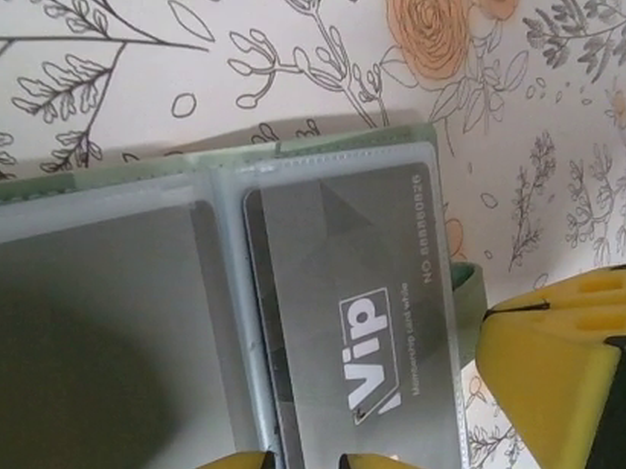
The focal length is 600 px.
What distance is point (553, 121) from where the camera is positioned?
22.5cm

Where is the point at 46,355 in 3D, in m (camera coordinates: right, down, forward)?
(-0.042, 0.019, 0.090)

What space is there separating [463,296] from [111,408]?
103mm

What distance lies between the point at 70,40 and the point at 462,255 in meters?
0.127

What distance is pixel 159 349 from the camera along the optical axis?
104 mm

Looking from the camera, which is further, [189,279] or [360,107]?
[360,107]

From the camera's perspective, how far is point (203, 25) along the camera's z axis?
0.124 metres

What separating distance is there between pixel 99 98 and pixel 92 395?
53 millimetres

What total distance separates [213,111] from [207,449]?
0.068 m

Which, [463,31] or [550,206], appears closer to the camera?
[463,31]

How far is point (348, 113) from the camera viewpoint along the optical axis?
15.2 centimetres

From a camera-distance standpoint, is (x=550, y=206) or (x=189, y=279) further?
(x=550, y=206)

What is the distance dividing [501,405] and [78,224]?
0.102 m

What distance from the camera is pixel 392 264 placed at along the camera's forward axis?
0.144 metres

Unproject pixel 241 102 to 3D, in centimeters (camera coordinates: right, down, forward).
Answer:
(-1.6, -2.8, 13.0)

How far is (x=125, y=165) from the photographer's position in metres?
0.112

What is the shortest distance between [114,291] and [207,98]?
47mm

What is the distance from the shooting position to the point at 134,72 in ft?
0.372

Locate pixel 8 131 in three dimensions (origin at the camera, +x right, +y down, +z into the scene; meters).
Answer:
(-0.051, -0.017, 0.098)

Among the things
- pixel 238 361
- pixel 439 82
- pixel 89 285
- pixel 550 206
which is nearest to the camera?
pixel 89 285

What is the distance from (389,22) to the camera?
0.163m

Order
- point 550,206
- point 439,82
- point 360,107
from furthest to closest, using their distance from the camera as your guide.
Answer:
point 550,206
point 439,82
point 360,107

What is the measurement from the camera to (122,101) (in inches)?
4.40
